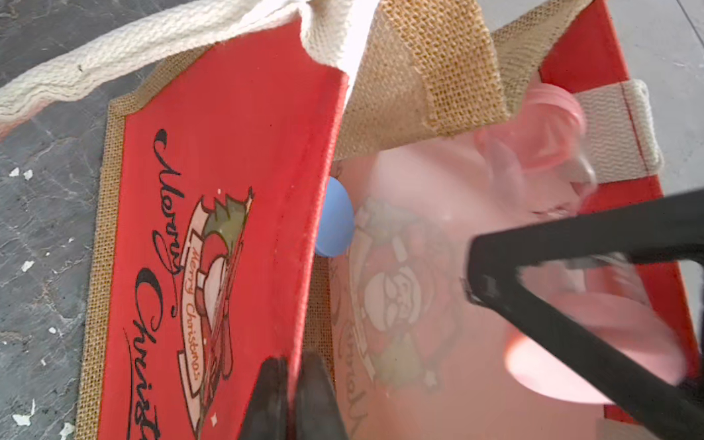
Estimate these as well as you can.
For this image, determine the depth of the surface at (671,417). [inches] ~3.9 inches.
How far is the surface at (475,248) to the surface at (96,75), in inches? ~4.2 inches.
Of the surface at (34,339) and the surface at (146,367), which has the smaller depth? The surface at (146,367).
